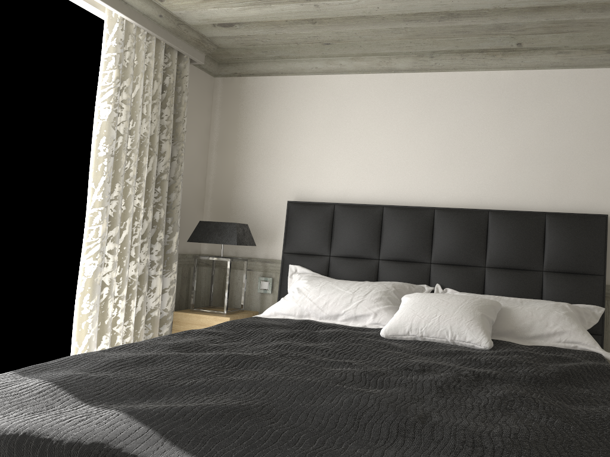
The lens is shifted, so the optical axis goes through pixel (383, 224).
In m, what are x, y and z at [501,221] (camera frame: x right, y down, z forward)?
(0.85, -0.02, 3.75)

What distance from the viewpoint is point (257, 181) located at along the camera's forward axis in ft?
14.4

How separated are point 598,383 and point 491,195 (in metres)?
1.89

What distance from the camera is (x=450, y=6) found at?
3163 millimetres

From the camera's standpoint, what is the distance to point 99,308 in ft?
11.0

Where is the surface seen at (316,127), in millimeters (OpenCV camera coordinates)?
(-546, -804, 4286)

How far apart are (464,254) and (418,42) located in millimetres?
1565

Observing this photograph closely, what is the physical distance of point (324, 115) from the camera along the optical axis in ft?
14.0

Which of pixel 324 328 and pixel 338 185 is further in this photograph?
pixel 338 185

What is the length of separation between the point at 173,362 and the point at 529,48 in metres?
3.09

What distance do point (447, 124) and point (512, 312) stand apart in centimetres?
157

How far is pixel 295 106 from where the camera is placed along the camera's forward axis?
4.34 metres

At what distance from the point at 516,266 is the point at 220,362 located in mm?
2270

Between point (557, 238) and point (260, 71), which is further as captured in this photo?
point (260, 71)

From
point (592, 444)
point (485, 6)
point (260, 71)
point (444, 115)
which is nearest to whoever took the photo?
point (592, 444)

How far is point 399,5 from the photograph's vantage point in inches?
126

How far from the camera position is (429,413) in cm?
161

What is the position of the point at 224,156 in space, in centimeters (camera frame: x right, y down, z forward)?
(-137, -59, 449)

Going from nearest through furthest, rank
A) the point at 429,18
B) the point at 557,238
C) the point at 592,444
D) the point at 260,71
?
the point at 592,444, the point at 429,18, the point at 557,238, the point at 260,71

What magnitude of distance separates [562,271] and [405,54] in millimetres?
1986

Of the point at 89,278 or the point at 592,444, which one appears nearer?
the point at 592,444

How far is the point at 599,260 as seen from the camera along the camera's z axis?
3.56 meters

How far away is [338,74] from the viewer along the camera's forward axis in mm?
4261
